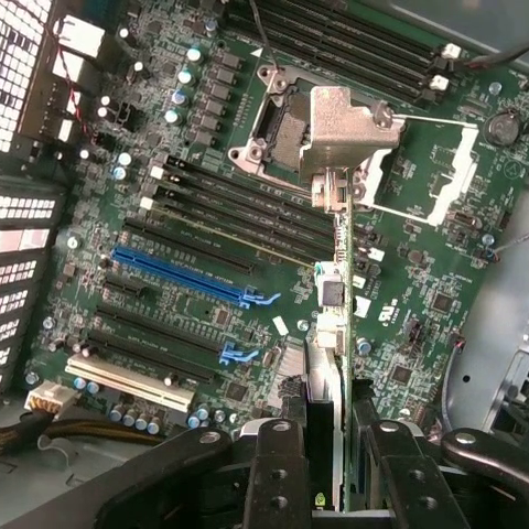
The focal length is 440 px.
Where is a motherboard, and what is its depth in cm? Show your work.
Position in the image: (176, 316)
Edge pixels: (81, 155), (474, 297)
Size in the image = sqrt((474 - 81)^2 + (297 - 155)^2) = 418 px
True size ≈ 28.1 cm
Depth = focal length * true size / size in the image = 440 * 28.1 / 418 = 29.6 cm
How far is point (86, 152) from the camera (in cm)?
27.6
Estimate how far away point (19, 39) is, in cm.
22.6
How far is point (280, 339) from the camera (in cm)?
30.5
